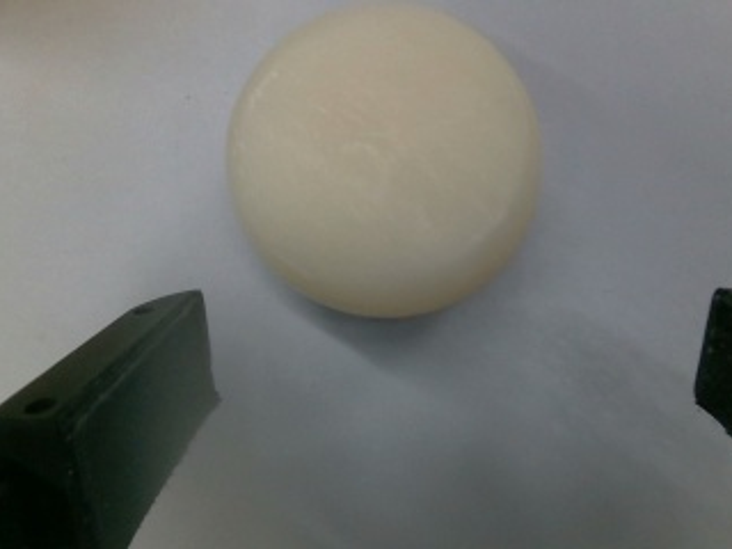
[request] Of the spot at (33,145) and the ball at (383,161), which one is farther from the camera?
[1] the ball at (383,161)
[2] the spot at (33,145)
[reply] 2
